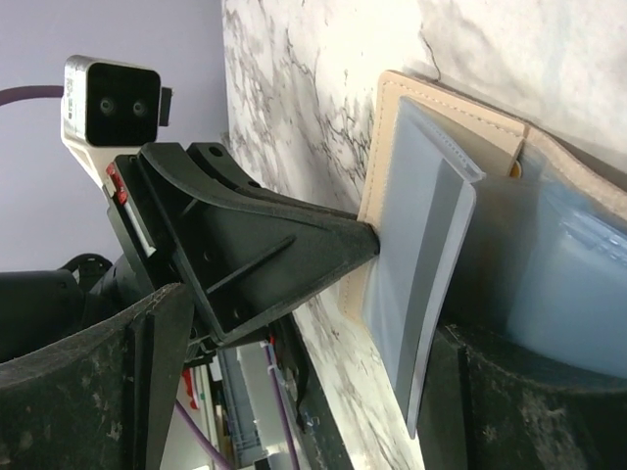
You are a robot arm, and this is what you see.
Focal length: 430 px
Which has more distance from the camera: the surface at (x=255, y=322) or the surface at (x=342, y=371)?
surface at (x=342, y=371)
Which one is closer to the lens, the surface at (x=320, y=255) or the surface at (x=271, y=88), in this image?
surface at (x=320, y=255)
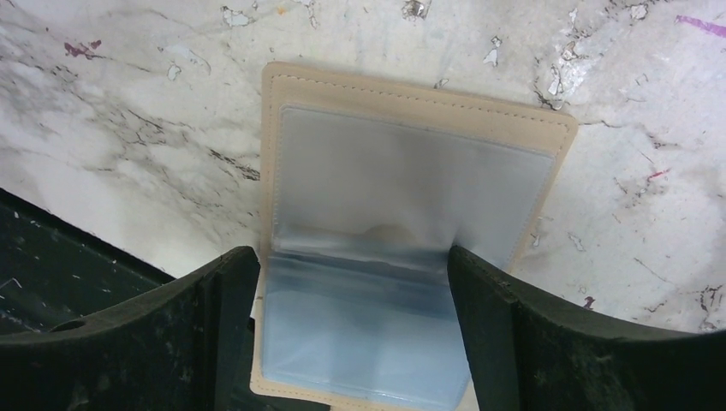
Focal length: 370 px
Which has more distance from the camera: the surface at (x=305, y=56) or the surface at (x=48, y=293)?
surface at (x=48, y=293)
Which one is closer to the lens, the surface at (x=531, y=68) or the surface at (x=36, y=276), in this image?
surface at (x=531, y=68)
